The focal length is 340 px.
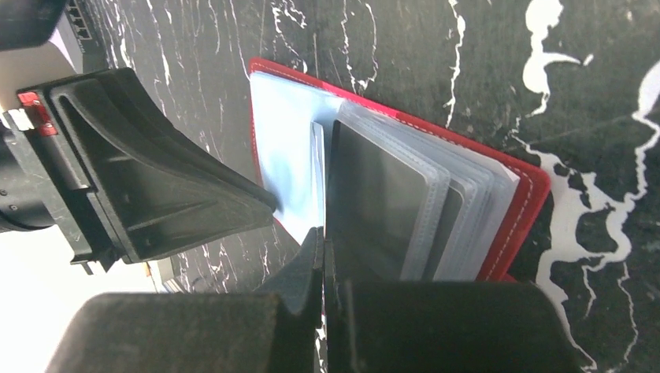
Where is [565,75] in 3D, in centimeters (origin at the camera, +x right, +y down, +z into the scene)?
(6.3, -3.0, 9.0)

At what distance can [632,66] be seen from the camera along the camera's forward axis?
8.0cm

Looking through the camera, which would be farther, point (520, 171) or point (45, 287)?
point (45, 287)

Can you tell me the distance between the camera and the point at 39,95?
0.15 meters

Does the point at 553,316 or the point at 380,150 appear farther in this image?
the point at 380,150

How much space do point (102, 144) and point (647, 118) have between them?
210 millimetres

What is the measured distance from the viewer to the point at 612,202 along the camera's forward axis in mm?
91

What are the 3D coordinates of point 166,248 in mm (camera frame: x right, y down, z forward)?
(-96, 36, 199)

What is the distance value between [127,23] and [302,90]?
0.29 meters

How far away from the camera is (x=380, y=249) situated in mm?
135

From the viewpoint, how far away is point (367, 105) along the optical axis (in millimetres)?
143

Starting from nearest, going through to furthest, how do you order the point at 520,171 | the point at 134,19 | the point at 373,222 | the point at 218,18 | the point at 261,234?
the point at 520,171, the point at 373,222, the point at 218,18, the point at 261,234, the point at 134,19

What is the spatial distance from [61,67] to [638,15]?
23.6cm

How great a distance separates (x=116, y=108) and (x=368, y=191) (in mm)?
141

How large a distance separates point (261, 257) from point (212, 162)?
0.11 m

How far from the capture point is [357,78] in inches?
5.67

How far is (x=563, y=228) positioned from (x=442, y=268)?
38 mm

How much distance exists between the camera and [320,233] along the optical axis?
0.435ft

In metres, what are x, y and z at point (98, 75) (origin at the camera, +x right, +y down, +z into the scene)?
(-0.121, -0.058, 0.178)

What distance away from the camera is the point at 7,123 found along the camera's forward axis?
0.15 metres

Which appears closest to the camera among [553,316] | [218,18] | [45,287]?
[553,316]

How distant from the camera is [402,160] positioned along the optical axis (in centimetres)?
11.6
